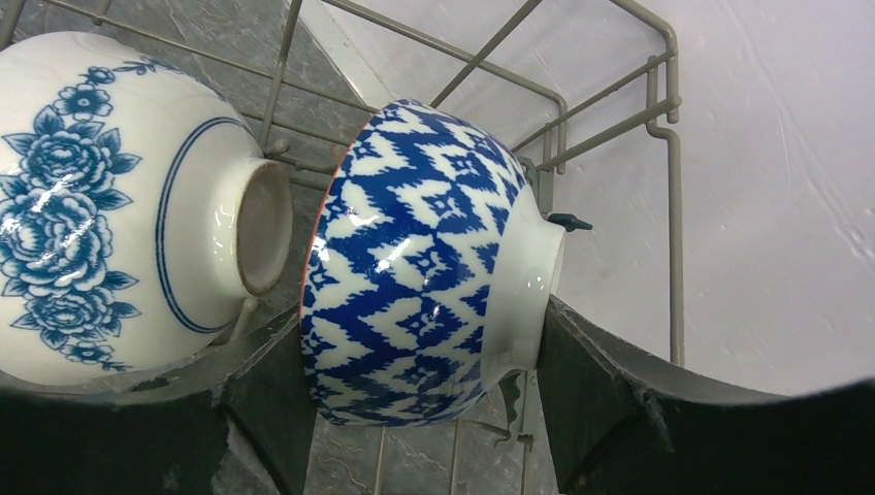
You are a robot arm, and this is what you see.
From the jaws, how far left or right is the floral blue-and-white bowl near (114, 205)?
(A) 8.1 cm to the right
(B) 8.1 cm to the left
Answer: (B)
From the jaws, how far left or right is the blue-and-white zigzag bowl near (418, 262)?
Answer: 0.2 cm to the left
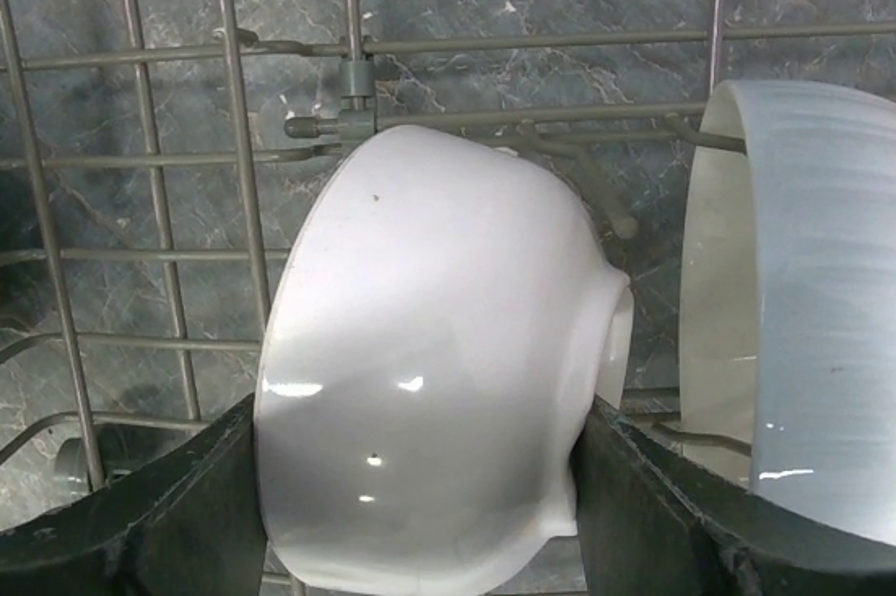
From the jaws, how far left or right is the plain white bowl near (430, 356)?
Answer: 0.1 cm to the right
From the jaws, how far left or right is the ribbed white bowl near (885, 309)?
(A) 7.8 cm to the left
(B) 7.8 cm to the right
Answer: (B)
